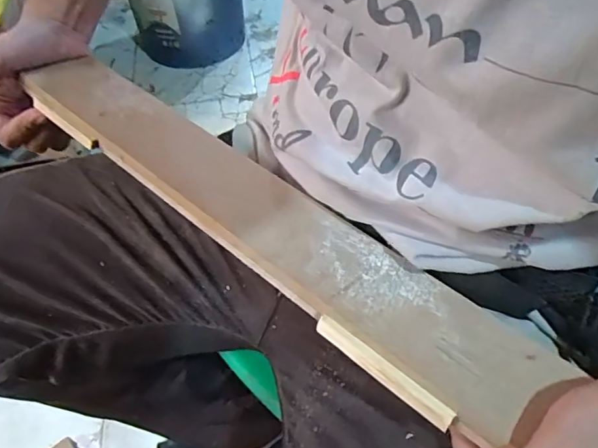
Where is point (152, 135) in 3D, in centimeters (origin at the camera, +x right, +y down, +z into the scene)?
(-10.9, -6.6, 36.2)

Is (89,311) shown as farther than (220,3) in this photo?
No

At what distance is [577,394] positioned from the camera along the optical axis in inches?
8.37

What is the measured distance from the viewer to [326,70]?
28.5cm

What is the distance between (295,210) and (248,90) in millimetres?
940

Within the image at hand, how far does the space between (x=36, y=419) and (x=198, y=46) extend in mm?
894

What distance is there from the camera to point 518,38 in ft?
0.58

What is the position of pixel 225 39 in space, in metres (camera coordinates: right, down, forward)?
(-0.185, -0.461, 1.228)

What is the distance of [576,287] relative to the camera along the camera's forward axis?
0.911ft

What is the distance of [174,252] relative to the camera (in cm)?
36.1

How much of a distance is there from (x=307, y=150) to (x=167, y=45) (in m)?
1.03

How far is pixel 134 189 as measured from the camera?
0.37 meters

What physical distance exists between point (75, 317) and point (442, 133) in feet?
0.92

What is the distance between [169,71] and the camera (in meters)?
1.25

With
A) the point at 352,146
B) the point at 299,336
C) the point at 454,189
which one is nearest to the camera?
the point at 454,189

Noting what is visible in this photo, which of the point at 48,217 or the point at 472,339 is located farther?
the point at 48,217

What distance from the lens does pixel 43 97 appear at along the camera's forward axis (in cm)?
37.6

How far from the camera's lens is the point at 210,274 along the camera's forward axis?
359 millimetres

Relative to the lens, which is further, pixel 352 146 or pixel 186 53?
pixel 186 53

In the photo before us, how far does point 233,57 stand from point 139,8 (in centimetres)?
24.8

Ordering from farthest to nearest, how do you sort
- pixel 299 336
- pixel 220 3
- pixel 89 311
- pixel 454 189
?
pixel 220 3, pixel 89 311, pixel 299 336, pixel 454 189

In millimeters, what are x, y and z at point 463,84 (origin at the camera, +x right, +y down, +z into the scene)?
(68, -57, 205)

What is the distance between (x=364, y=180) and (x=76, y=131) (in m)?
0.21
